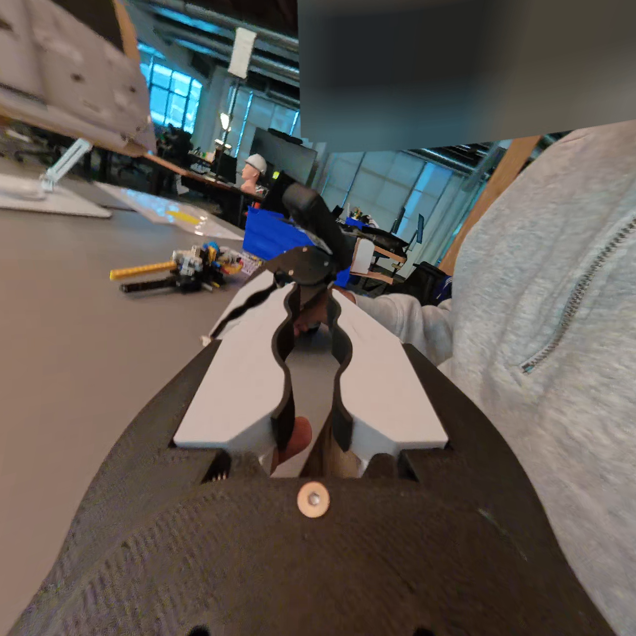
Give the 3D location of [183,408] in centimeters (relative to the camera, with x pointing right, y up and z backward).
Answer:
(-3.6, -2.4, -7.2)

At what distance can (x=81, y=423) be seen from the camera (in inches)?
6.45

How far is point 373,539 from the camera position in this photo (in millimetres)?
45

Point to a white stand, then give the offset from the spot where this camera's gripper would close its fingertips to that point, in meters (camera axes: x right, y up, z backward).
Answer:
(51, 192), offset (-0.485, 0.213, -0.333)

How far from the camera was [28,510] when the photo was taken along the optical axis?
0.12 metres

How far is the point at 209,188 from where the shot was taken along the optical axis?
2.52m

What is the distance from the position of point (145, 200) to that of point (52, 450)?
2.542ft

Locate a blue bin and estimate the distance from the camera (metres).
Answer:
(272,234), 0.641 metres

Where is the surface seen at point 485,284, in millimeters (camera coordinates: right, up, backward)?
(163, 33, -261)

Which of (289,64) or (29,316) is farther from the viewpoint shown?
(289,64)

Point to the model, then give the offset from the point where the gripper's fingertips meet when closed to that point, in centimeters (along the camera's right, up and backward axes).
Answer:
(196,265), offset (-16.9, 5.9, -21.7)

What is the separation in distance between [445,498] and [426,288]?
219.3cm

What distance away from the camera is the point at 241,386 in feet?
0.26

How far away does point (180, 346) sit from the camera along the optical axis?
26.2 centimetres

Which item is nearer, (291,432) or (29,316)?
(291,432)

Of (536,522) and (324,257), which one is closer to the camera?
(536,522)

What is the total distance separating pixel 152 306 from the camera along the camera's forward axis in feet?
0.99

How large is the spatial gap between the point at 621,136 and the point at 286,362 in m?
0.34

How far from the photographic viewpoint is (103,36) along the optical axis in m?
0.41

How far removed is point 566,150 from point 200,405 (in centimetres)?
34.6
